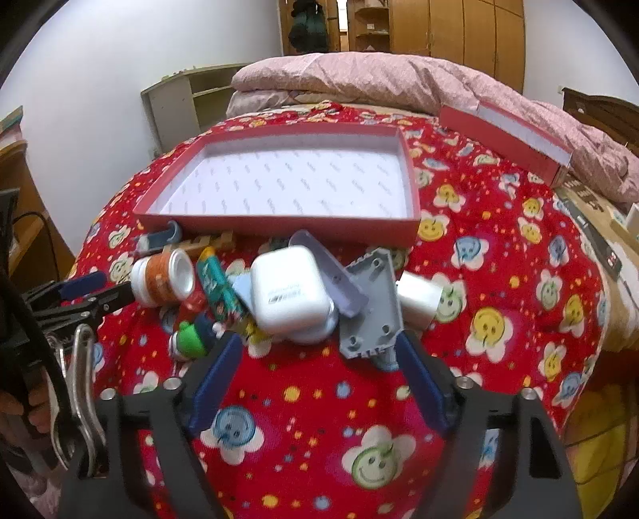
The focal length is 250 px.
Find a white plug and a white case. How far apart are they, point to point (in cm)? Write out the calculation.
White plug: at (419, 295), depth ≈ 13.9 cm
White case: at (288, 291), depth ≈ 13.8 cm
Gap across the image ≈ 7.7 cm
Depth gap = 13.9 − 13.8 = 0.1 cm
Straight-line distance = √(gap across the image² + depth gap²) = √(7.7² + 0.1²) = 7.7 cm
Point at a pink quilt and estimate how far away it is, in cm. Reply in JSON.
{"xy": [360, 80], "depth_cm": 61.3}
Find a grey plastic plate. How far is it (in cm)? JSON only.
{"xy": [371, 307], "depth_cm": 15.0}
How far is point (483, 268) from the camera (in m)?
0.160
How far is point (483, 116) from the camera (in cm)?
41.3
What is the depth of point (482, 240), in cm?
17.6
